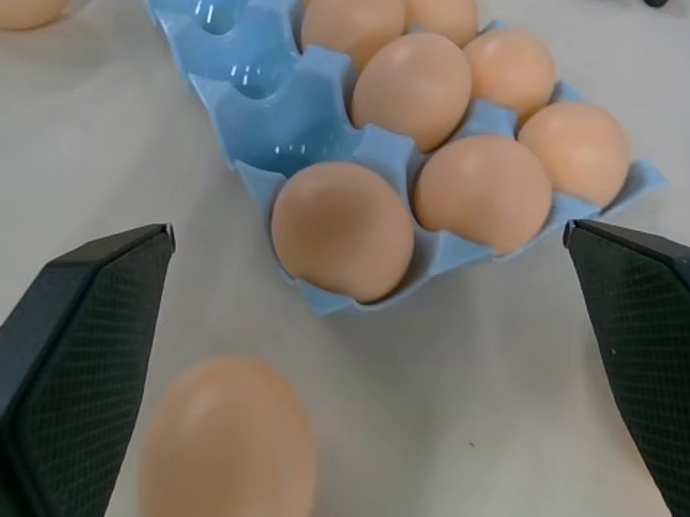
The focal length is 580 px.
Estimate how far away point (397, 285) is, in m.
0.169
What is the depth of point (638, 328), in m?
0.080
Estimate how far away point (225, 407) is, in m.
0.126
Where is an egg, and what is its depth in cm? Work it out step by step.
Location: (342, 222)
Opposite edges: (275, 200), (411, 254)
Size in pixels = sqrt((411 - 275)^2 + (254 - 200)^2) = 146 px
Physical size: about 4.4 cm
Distance = focal length * physical size / size in pixels = 580 * 4.4 / 146 = 17.5 cm
